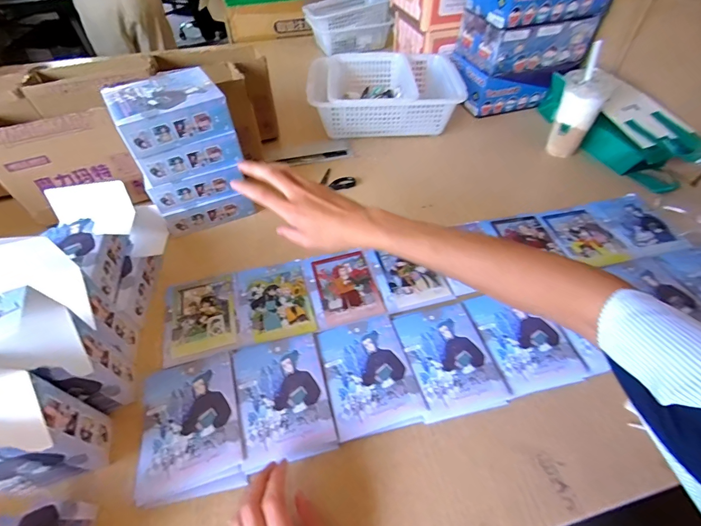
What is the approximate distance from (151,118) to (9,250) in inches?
9.20

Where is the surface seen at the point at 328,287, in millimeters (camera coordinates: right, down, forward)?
(-35, 38, 558)

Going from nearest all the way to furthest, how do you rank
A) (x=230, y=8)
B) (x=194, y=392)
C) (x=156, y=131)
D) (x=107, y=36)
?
(x=194, y=392)
(x=156, y=131)
(x=230, y=8)
(x=107, y=36)

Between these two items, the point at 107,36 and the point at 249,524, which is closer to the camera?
the point at 249,524

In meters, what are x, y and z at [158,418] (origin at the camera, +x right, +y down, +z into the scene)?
(-0.232, 0.188, 0.430)

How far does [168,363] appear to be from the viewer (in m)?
0.486

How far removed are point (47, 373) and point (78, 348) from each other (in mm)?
34

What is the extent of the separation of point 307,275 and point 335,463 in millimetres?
273

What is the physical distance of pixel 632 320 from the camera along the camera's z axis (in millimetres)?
285

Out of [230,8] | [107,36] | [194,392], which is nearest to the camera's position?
[194,392]

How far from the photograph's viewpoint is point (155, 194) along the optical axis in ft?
1.875

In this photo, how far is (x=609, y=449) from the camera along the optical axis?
40.3 centimetres

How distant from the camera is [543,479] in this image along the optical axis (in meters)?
0.384

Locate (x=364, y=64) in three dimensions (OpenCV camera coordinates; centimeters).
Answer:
(3.6, -49.6, 87.2)

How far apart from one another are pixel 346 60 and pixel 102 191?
0.623m

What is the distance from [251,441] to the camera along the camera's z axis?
0.407 metres

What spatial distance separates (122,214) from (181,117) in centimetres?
20.8

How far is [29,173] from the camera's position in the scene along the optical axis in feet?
1.924

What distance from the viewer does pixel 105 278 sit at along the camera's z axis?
480mm

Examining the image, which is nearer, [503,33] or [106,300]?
[106,300]

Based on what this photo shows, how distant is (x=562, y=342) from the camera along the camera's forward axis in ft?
1.497

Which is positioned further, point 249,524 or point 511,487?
point 511,487

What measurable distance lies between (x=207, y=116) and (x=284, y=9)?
0.855 m
